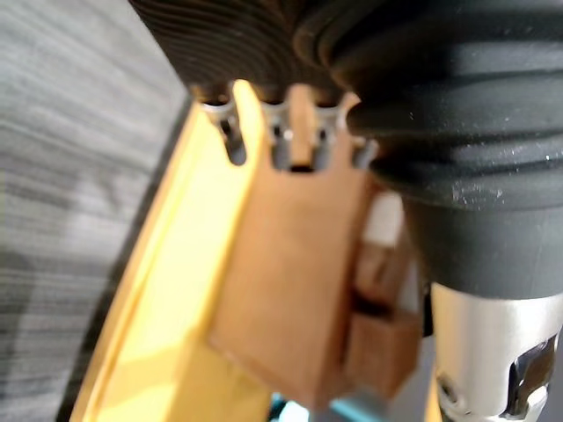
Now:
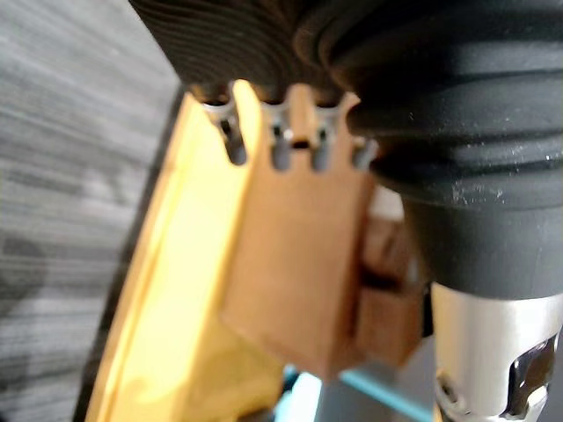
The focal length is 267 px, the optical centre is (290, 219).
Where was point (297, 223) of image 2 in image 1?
[291, 246]
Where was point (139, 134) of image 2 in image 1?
[139, 152]
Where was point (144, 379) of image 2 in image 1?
[126, 403]
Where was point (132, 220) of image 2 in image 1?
[126, 236]
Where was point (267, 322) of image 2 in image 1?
[257, 346]
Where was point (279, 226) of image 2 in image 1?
[273, 248]
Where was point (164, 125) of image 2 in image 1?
[165, 143]
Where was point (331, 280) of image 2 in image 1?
[322, 304]
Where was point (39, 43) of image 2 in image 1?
[47, 62]
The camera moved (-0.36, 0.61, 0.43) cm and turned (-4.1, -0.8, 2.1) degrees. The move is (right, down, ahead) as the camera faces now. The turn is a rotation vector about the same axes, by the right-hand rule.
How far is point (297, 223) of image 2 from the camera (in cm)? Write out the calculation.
Same point in image 1: (291, 246)
Lens distortion: small
Without the rotation = (291, 246) rotated by (4.1, 0.8, -2.1) degrees = (295, 227)
Shift in y = 227 - 223 = 4 px, too small to triangulate
Depth: about 49.3 cm
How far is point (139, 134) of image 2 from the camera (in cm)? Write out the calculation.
Same point in image 1: (139, 152)
Lens distortion: small
Without the rotation = (139, 152) rotated by (4.1, 0.8, -2.1) degrees = (138, 138)
Shift in y = 138 - 134 = 4 px, too small to triangulate
Depth: about 62.3 cm
